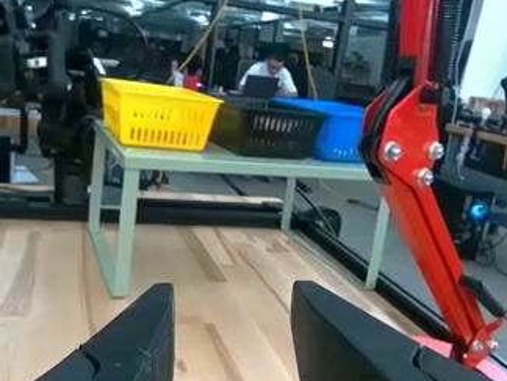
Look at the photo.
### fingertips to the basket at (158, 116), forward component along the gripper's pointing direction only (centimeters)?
43.5

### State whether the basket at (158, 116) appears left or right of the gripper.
left

